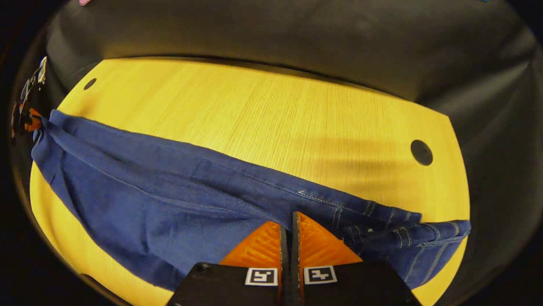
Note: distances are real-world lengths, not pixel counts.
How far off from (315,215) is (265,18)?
12.92 inches

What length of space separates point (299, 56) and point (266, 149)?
197 mm

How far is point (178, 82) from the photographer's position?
32.3 centimetres

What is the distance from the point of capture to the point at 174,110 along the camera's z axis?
287mm

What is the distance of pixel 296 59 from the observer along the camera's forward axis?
294mm

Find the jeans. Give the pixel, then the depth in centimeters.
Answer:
(161,203), 18.5 centimeters

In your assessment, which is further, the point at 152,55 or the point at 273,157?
the point at 152,55

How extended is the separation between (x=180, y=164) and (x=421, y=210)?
35.7 cm

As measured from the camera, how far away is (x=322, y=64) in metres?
0.288

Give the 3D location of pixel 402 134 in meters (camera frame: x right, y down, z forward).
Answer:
(0.232, -0.032, 0.269)

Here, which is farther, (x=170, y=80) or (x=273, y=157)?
(x=170, y=80)

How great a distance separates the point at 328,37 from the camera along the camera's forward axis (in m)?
0.233

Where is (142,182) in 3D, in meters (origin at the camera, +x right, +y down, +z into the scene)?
(-0.167, 0.047, 0.194)

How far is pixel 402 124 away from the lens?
0.916 feet

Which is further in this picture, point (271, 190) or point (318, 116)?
point (318, 116)

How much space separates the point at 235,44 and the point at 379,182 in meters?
0.360

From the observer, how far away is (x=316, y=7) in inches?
7.30

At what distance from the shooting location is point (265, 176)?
21.4 centimetres
